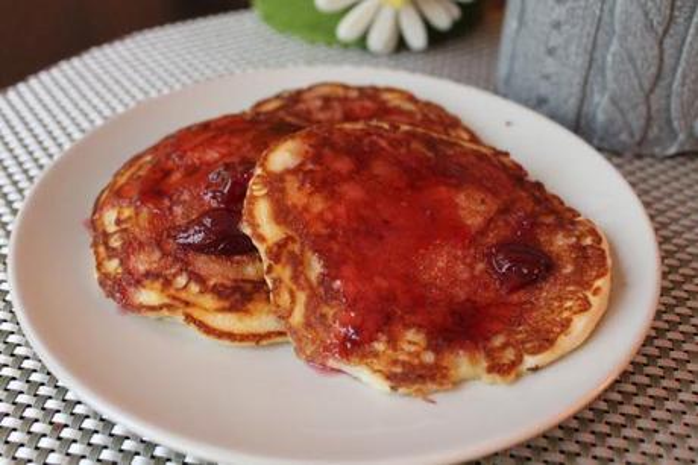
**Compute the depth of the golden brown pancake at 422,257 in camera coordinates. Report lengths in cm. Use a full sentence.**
The camera is separated from the golden brown pancake at 422,257 by 40 cm.

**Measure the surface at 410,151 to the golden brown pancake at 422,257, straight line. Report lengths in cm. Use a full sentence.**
The 3D distance between the surface at 410,151 and the golden brown pancake at 422,257 comes to 5 cm.

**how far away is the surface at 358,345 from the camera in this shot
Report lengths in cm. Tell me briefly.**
The surface at 358,345 is at a depth of 38 cm.

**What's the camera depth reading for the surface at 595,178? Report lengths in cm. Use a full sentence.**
The distance from the camera to the surface at 595,178 is 45 cm.

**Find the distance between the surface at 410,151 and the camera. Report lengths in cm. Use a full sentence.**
The surface at 410,151 has a depth from the camera of 43 cm.

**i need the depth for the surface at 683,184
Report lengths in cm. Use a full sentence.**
Looking through the camera, the surface at 683,184 is about 50 cm away.

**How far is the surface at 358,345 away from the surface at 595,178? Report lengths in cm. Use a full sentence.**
As the crow flies, the surface at 358,345 to the surface at 595,178 is 13 cm.

